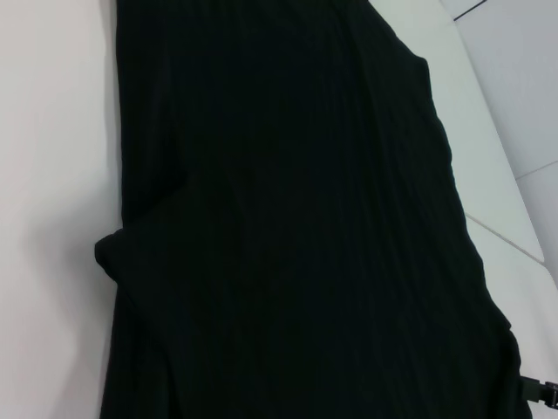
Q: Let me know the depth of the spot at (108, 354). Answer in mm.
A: 223
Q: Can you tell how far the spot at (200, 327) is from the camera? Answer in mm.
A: 252
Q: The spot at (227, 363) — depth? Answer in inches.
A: 10
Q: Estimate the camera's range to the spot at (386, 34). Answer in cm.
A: 70
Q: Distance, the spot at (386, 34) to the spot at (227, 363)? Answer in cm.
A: 56
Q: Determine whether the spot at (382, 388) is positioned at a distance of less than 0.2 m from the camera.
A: no
